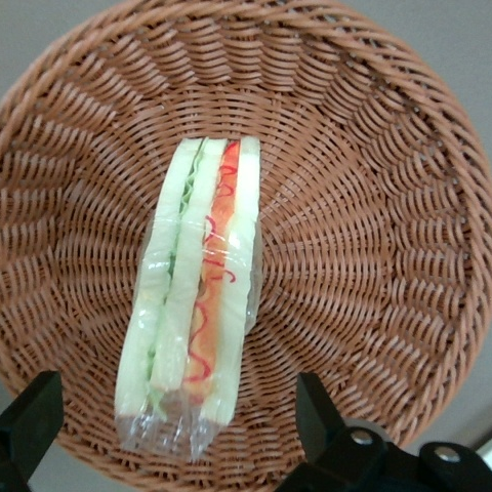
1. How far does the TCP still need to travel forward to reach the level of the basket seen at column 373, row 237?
Still 9.2 cm.
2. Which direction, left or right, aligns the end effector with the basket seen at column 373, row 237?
Right, as far as I can tell.
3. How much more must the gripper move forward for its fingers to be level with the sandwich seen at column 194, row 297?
Roughly 0.6 cm ahead of the tips.
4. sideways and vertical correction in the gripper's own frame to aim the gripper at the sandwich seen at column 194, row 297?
Move the gripper 0.5 cm to the right and 3.3 cm up.
